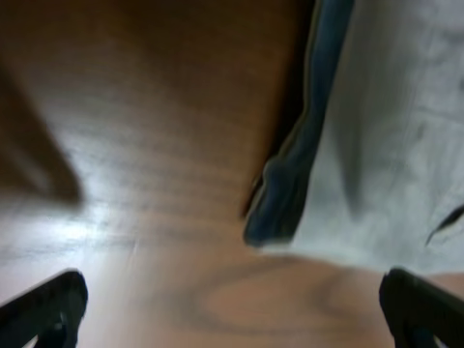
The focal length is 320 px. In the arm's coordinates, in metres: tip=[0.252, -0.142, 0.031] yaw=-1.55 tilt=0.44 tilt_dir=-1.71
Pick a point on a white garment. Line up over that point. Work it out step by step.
White garment: pixel (430, 148)
Where the gripper would land: (188, 209)
Error right in the picture: about 0.136 m
Error up in the picture: about 0.004 m
Picture right, in the arm's axes = (cos(yaw), sin(yaw)) = (cos(-1.55), sin(-1.55)) = (0.021, -1.000)
Picture up, in the arm's axes = (-sin(yaw), cos(yaw)) = (1.000, 0.021)
Move = error right * picture right + error up * picture up = 0.136 * (0.021, -1.000) + 0.004 * (1.000, 0.021) = (0.007, -0.136) m
Goal = tip + move = (0.252, -0.142) + (0.007, -0.136) = (0.259, -0.278) m
Length of the move = sqrt(0.007^2 + (-0.136)^2) = 0.136 m
Lined up to begin with (within 0.02 m)? 0.136 >= 0.02, so no
